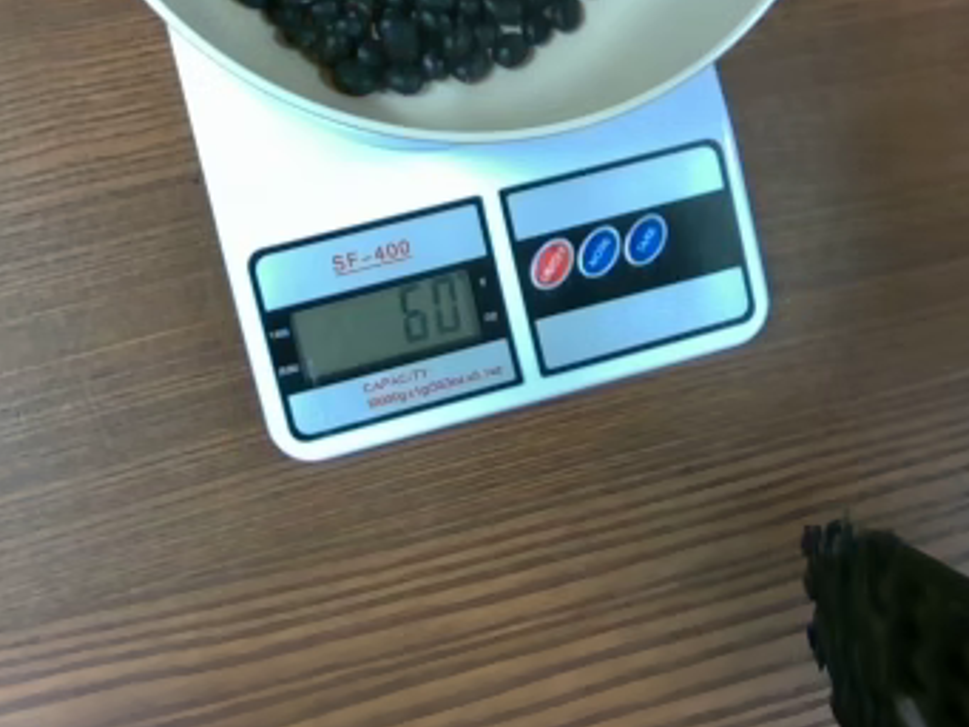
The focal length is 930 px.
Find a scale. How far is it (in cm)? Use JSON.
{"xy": [470, 279], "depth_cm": 26.3}
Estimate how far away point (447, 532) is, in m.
0.28
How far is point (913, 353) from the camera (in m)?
0.29
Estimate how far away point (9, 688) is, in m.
0.26
